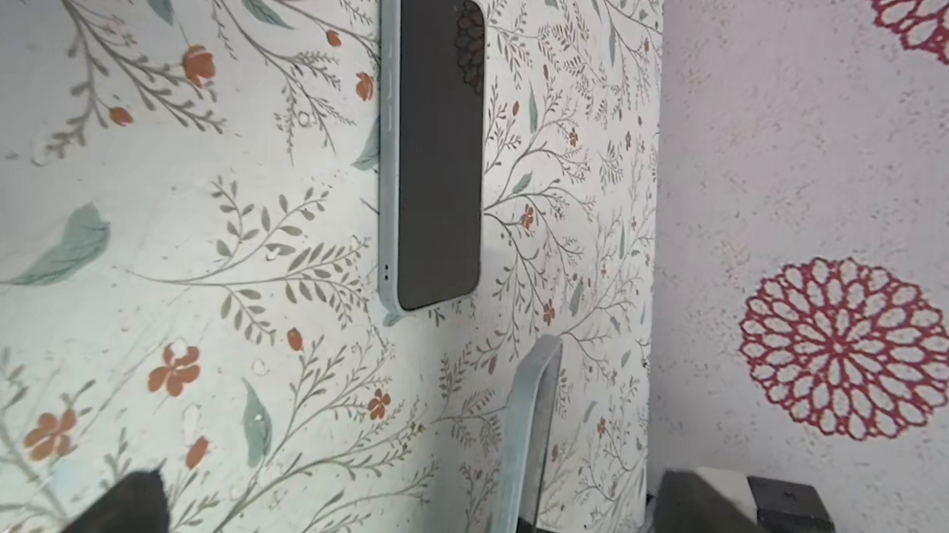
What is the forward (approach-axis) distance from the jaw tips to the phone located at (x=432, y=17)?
19.9 cm

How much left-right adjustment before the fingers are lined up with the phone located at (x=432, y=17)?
right 1.3 cm

